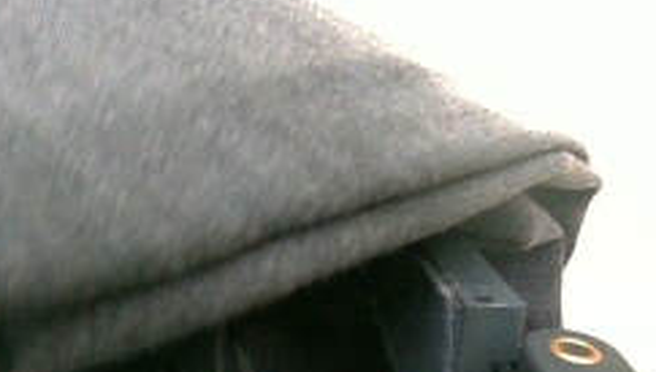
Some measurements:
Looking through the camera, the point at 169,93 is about 7.0 cm away.
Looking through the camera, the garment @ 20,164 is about 6.1 cm away.
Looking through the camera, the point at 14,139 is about 6.3 cm away.
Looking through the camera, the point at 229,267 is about 6.3 cm away.
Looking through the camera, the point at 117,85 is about 7.0 cm away.
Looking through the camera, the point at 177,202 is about 6.2 cm away.
